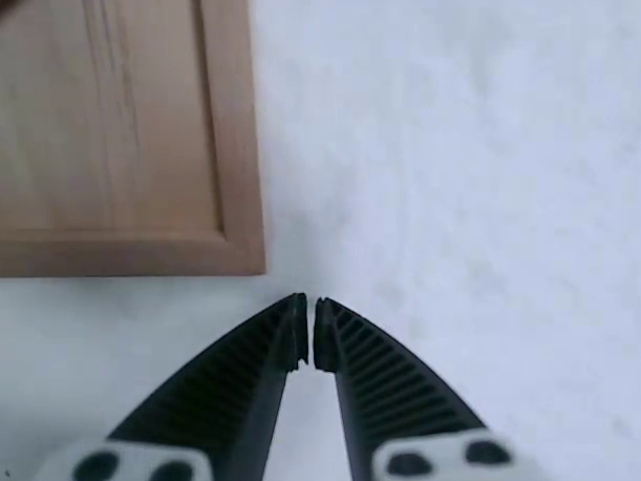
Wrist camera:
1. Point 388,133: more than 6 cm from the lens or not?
yes
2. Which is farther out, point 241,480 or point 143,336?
point 143,336
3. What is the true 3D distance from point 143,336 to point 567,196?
12.1 cm
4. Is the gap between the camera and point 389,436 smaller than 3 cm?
no
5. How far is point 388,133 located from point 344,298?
4.7 cm
